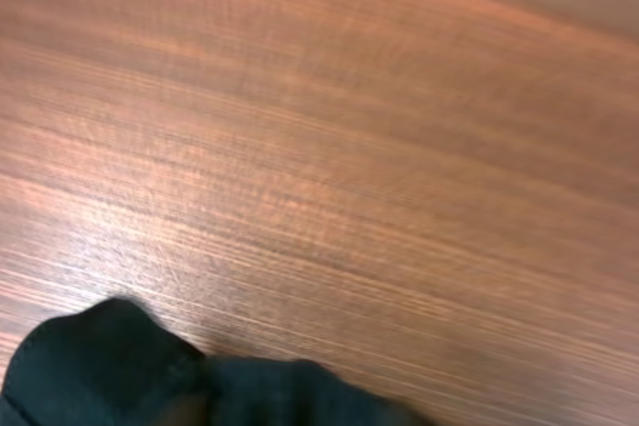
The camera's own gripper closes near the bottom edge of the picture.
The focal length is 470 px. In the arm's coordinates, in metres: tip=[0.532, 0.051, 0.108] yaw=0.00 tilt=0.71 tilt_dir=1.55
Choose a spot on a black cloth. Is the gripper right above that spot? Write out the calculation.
Black cloth: at (86, 390)
Spot straight below the gripper: (290, 394)
Offset right in the image: about -0.068 m
Offset up in the image: about 0.003 m
Image right, in the arm's axes = (cos(yaw), sin(yaw)) = (cos(0.00), sin(0.00)) = (1.000, 0.000)
Image up, in the arm's axes = (-sin(yaw), cos(yaw)) = (0.000, 1.000)
Move = offset right * image right + offset up * image up = -0.068 * (1.000, 0.000) + 0.003 * (0.000, 1.000) = (-0.068, 0.003) m
Target = tip + move = (0.532, 0.051) + (-0.068, 0.003) = (0.464, 0.054) m
Distance to move = sqrt((-0.068)^2 + 0.003^2) = 0.068 m
Lined up (within 0.02 m)? 0.068 >= 0.02, so no
